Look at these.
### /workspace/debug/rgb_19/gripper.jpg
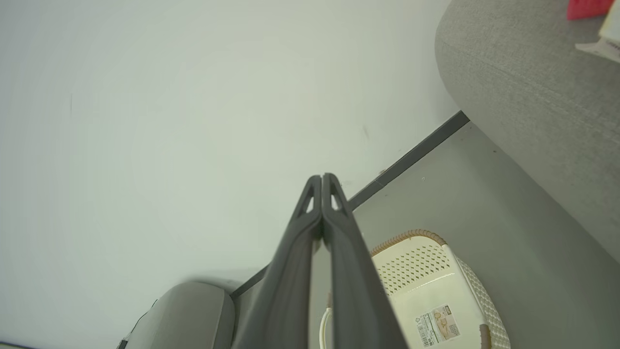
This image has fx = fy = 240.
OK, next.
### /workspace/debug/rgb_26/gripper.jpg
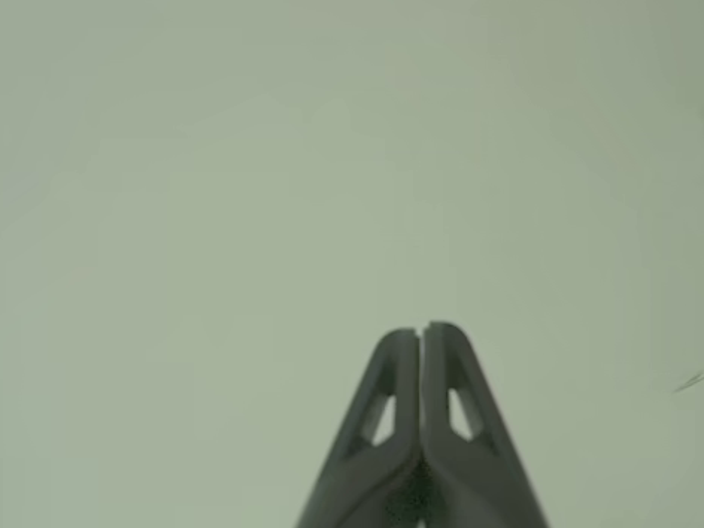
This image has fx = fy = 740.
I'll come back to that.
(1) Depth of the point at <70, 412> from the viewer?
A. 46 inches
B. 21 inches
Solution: B. 21 inches
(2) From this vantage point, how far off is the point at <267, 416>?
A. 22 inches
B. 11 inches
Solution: A. 22 inches
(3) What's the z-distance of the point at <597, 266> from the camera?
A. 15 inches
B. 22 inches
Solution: B. 22 inches
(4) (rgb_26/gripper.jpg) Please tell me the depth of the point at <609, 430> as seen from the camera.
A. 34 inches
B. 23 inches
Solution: B. 23 inches
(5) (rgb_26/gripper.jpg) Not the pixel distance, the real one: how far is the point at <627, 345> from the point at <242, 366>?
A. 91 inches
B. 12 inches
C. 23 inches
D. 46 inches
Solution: B. 12 inches
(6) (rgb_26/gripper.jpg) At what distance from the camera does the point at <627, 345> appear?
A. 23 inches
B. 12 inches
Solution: A. 23 inches
